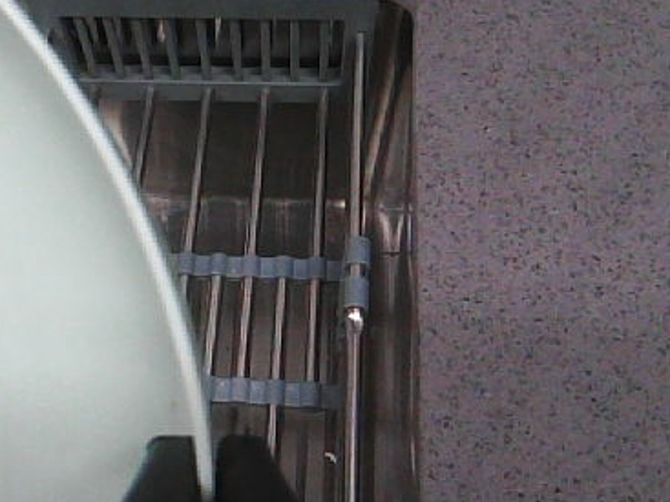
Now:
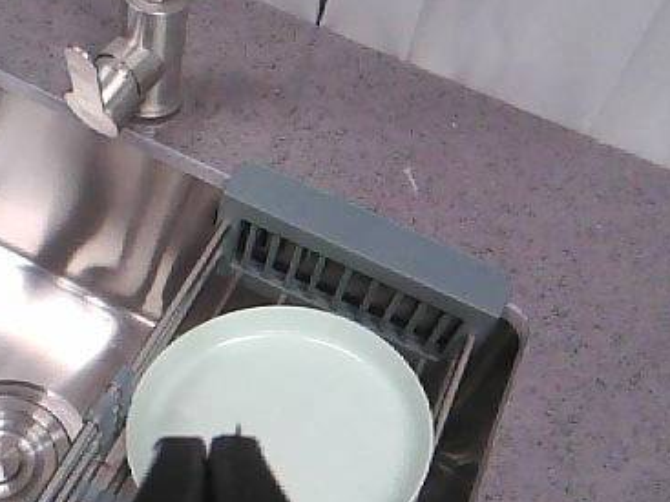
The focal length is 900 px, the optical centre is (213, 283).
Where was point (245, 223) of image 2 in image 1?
[66, 20]
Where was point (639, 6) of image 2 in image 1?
out of view
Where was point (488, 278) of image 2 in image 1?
out of view
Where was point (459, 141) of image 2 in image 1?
out of view
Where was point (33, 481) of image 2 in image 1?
out of view
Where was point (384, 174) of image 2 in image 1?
out of view
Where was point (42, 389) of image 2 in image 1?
out of view
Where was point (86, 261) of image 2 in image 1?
out of view
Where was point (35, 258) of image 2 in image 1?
out of view
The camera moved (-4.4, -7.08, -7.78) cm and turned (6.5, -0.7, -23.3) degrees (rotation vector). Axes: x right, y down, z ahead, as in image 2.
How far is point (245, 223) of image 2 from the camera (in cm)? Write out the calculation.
In image 1: (66, 20)
Lens distortion: small
Corrected for the turn = (66, 20) rotated by (-6.5, 0.7, 23.3) degrees = (173, 92)
Shift in y = 92 - 223 = -131 px
Pixels from centre = 92 - 283 = -191 px
Depth = (focal length × move down - pixels from centre × move ahead) / shift = (900 × (-7.08) - (-191) × (-7.78)) / (-131) = (-6372 - 1485.98) / (-131) = -7857.98 / (-131) = 60.0 cm
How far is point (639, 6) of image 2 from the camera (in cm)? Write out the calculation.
In image 1: out of view, so can't triangulate
Depth by eye ≈ 56.8 cm
